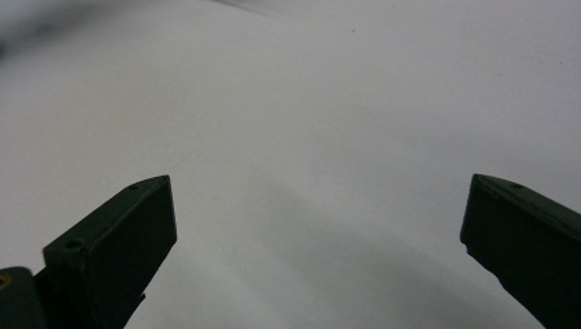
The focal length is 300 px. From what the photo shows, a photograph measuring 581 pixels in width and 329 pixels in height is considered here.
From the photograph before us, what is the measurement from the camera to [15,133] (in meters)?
0.218

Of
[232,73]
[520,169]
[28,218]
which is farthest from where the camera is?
[232,73]

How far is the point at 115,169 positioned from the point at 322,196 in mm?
128

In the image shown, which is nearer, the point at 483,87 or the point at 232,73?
the point at 483,87

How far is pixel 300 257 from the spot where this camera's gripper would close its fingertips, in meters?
0.038

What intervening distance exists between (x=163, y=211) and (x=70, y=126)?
179mm

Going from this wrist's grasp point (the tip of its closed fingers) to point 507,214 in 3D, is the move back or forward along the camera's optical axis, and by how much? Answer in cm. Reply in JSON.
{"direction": "back", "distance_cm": 4.2}

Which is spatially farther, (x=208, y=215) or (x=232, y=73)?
(x=232, y=73)

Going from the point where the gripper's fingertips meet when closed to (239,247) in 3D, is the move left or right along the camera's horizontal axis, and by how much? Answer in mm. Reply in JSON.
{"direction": "left", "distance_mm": 32}

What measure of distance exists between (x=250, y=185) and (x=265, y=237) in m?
0.031

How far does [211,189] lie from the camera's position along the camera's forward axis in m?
0.161

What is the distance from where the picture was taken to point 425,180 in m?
0.145

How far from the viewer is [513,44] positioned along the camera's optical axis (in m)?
0.193

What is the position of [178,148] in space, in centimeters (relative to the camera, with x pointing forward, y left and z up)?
(18.3, 6.8, 1.0)

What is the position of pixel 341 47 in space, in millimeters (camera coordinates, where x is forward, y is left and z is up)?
(219, -39, 87)

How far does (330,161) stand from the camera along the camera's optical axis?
6.32 inches

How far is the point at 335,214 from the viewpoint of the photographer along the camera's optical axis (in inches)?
5.57

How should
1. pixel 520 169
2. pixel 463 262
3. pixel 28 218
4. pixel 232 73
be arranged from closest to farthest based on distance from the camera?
pixel 463 262, pixel 520 169, pixel 28 218, pixel 232 73

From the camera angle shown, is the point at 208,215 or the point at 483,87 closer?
the point at 208,215

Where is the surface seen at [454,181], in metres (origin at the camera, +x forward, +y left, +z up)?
(0.142, -0.079, -0.008)

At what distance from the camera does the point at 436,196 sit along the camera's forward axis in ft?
0.456

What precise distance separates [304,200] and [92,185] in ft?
0.420

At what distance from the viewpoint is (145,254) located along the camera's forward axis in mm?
77

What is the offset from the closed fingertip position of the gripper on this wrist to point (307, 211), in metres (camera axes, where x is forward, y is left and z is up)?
(0.032, 0.000, -0.014)

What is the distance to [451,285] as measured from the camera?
11.6cm

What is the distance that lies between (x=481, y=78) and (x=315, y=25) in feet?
0.424

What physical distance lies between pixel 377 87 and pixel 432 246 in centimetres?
10.4
